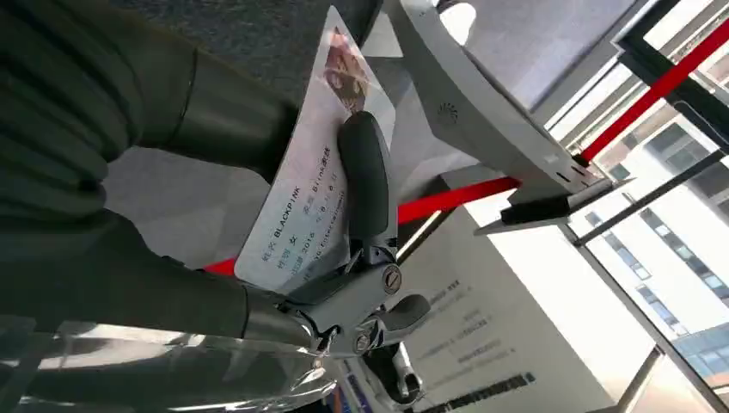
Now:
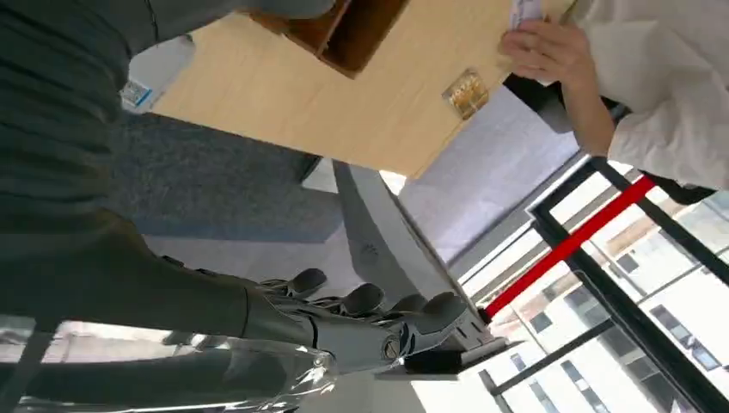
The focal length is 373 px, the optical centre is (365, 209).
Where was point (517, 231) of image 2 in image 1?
[602, 68]
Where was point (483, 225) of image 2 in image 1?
[559, 70]
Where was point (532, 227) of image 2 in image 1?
[619, 61]
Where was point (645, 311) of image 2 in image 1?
out of view
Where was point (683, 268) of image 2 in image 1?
out of view
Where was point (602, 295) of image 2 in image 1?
[709, 124]
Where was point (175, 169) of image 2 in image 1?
[230, 59]
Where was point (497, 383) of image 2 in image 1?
[580, 234]
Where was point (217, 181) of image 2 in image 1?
[273, 64]
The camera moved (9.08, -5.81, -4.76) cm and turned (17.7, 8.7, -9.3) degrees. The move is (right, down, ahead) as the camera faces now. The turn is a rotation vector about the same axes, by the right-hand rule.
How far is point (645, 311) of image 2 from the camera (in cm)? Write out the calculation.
In image 1: out of view, so can't triangulate
Depth ≈ 300.2 cm
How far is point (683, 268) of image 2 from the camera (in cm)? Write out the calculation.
In image 1: out of view, so can't triangulate
Depth ≈ 294.1 cm
